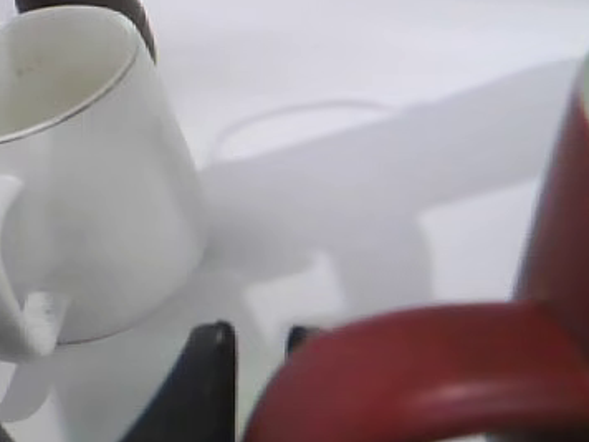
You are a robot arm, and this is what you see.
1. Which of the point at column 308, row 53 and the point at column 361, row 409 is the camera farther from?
the point at column 308, row 53
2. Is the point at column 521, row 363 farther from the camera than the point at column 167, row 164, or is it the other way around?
the point at column 167, row 164
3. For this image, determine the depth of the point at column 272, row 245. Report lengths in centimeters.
30.0 cm
